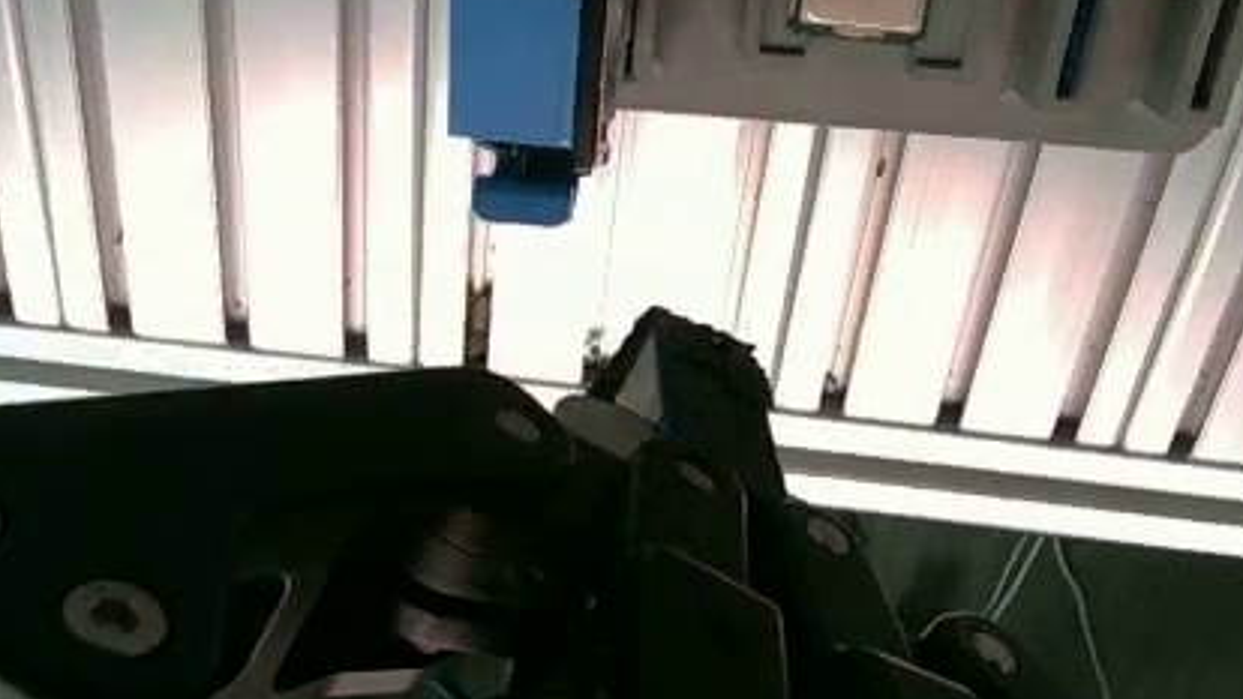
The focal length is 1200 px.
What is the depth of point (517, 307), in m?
0.389
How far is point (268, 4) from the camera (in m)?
0.342
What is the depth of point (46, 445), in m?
0.082
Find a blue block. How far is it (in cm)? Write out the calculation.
Position in the image: (511, 22)
Edge pixels: (452, 54), (578, 62)
Size in the image = sqrt((578 - 452)**2 + (62 - 54)**2) = 126 px
Actual size ~ 2.0 cm
Depth = focal length * actual size / size in the image = 1200 * 2.0 / 126 = 19.0 cm
